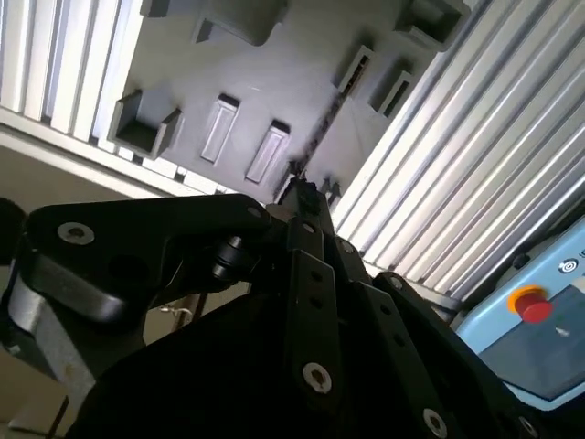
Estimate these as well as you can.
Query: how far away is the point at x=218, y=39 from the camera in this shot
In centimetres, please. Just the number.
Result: 27
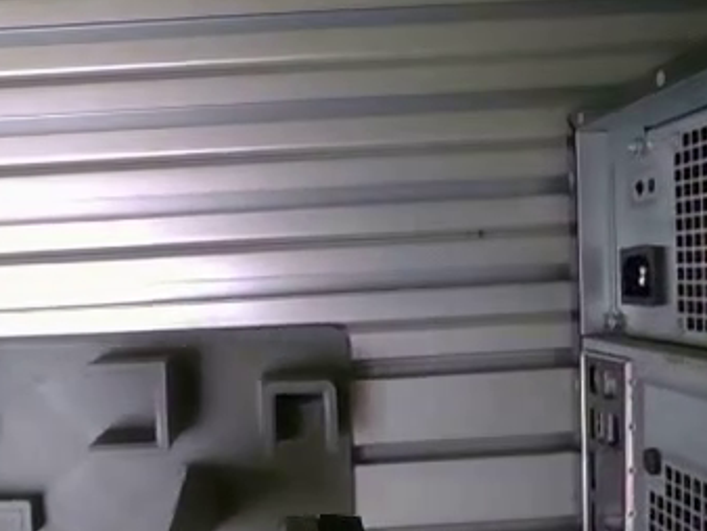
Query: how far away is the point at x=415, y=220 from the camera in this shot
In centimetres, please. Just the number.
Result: 38
